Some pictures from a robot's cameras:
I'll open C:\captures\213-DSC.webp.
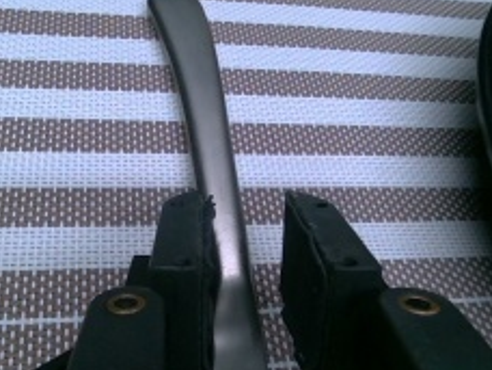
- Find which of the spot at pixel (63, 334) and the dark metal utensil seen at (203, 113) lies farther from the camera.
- the dark metal utensil seen at (203, 113)
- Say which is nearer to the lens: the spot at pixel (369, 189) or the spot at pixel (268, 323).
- the spot at pixel (268, 323)
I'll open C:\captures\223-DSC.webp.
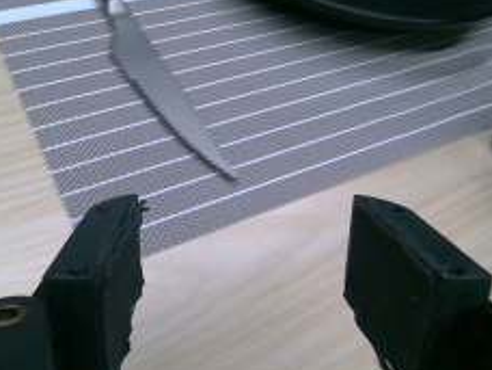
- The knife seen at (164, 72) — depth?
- around 23.4 cm
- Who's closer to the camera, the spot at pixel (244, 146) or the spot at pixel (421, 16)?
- the spot at pixel (244, 146)
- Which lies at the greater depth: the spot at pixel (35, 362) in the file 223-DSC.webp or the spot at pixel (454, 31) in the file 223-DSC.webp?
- the spot at pixel (454, 31) in the file 223-DSC.webp
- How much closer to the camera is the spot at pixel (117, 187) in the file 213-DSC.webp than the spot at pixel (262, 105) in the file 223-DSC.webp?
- 11.2 cm
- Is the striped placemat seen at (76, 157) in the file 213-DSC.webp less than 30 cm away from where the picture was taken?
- yes
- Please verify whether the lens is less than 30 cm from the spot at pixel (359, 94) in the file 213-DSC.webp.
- yes
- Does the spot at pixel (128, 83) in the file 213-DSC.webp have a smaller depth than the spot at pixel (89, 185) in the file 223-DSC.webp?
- yes
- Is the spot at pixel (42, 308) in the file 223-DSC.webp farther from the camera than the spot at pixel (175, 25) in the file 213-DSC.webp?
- no
